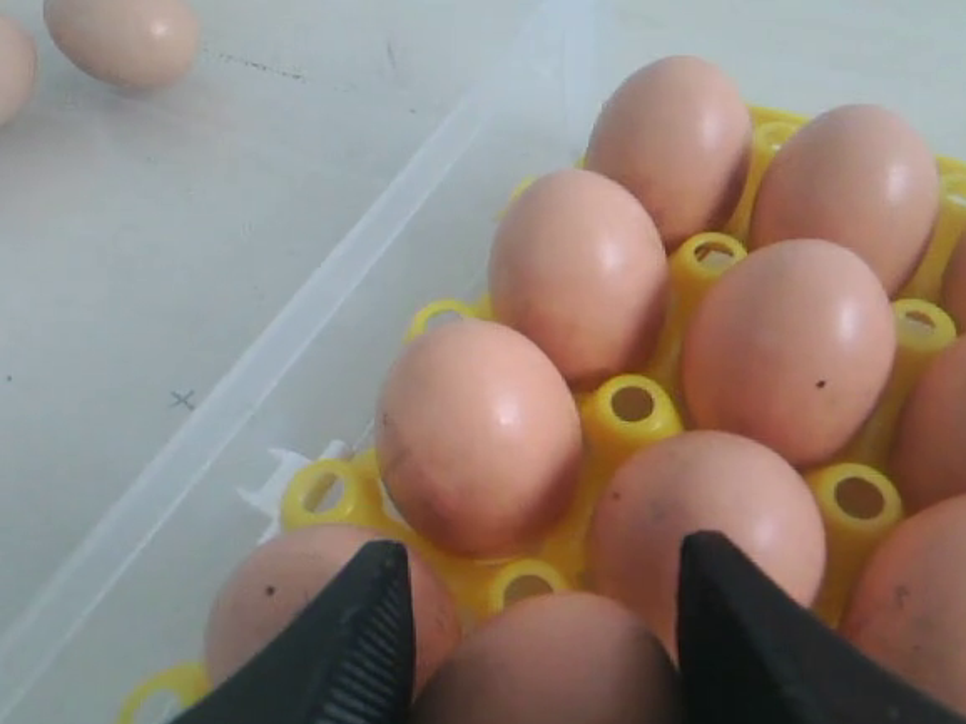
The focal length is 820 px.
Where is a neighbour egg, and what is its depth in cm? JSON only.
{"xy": [577, 251], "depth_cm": 17.5}
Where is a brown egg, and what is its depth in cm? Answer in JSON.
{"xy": [853, 183], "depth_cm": 18.4}
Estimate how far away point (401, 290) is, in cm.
19.0
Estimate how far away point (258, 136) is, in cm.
30.1
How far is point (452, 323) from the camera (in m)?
0.163
